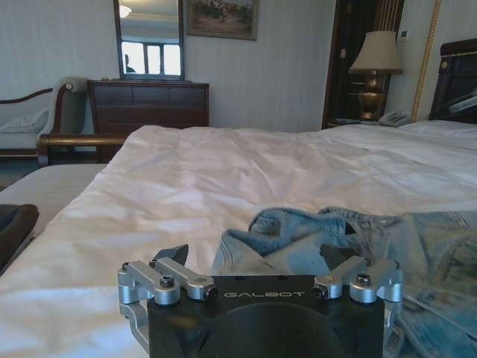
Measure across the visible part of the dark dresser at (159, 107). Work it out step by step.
True size ≈ 112.2 cm
Opposite edges: (92, 107), (208, 107)
Size in pixels = 208 - 92 = 116 px
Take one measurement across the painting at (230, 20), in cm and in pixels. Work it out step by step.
True size ≈ 77.1 cm
Opposite edges: (188, 20), (256, 20)
Size in pixels = 256 - 188 = 68 px
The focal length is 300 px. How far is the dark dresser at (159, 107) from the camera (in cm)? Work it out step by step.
Depth = focal length · true size / size in pixels = 300 · 112.2 / 116 = 290.2 cm
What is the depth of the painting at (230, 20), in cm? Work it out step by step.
Depth = focal length · true size / size in pixels = 300 · 77.1 / 68 = 340.1 cm
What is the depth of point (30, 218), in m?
0.46
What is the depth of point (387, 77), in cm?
257.6
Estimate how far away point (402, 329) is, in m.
0.29
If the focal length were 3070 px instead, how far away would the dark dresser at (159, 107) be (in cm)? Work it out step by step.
Depth = focal length · true size / size in pixels = 3070 · 112.2 / 116 = 2969.4 cm
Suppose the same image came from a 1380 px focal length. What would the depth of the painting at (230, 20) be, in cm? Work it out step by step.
Depth = focal length · true size / size in pixels = 1380 · 77.1 / 68 = 1564.7 cm
